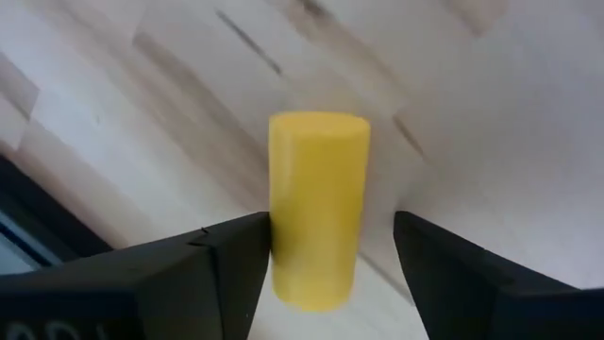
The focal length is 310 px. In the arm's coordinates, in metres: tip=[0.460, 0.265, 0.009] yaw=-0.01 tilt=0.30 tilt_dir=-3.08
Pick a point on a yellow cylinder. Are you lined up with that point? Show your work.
Yellow cylinder: pixel (319, 208)
Going straight down, the gripper lands at: (333, 226)
Error right in the picture ≈ -0.002 m
Error up in the picture ≈ 0.014 m
Picture right, in the arm's axes = (cos(yaw), sin(yaw)) = (cos(-0.01), sin(-0.01)) = (1.000, -0.010)
Picture up, in the arm's axes = (-sin(yaw), cos(yaw)) = (0.010, 1.000)
Move = error right * picture right + error up * picture up = -0.002 * (1.000, -0.010) + 0.014 * (0.010, 1.000) = (-0.002, 0.014) m
Target = tip + move = (0.460, 0.265) + (-0.002, 0.014) = (0.458, 0.279) m
Length of the move = sqrt((-0.002)^2 + 0.014^2) = 0.014 m
Lined up (within 0.02 m)? 0.014 < 0.02, so yes
